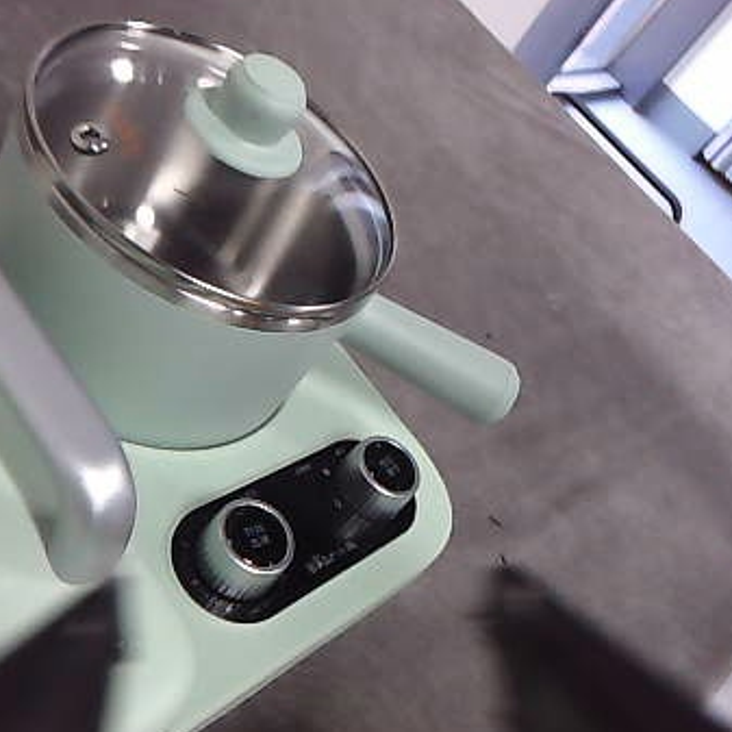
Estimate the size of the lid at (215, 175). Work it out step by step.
Physical span: about 15.0 cm
Edges: (25, 98), (391, 247)
Span in pixels = sqrt((391 - 25)^2 + (247 - 98)^2) = 395 px
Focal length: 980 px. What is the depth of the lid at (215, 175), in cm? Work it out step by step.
Distance = focal length * physical span / span in pixels = 980 * 15.0 / 395 = 37.2 cm
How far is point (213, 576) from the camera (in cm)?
36.1
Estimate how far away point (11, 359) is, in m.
0.304
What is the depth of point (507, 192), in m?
0.810
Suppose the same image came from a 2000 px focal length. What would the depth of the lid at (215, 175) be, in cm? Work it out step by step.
Distance = focal length * physical span / span in pixels = 2000 * 15.0 / 395 = 75.9 cm
